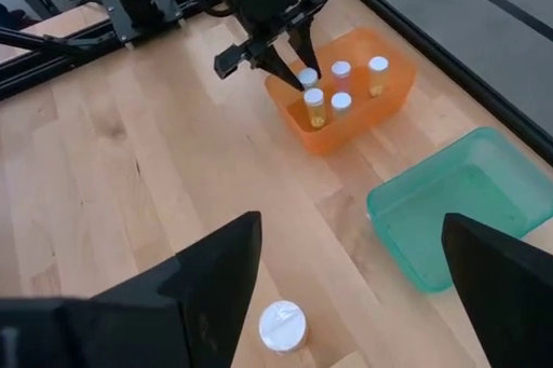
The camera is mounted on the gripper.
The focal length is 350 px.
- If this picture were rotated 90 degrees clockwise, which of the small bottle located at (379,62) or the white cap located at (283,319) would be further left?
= the white cap
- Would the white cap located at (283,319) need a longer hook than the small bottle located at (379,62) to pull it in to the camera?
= no
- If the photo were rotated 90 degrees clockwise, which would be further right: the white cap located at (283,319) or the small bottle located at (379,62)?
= the small bottle
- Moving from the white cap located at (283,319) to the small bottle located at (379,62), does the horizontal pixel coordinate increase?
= yes
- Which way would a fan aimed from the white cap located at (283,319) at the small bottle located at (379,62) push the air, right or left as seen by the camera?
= right
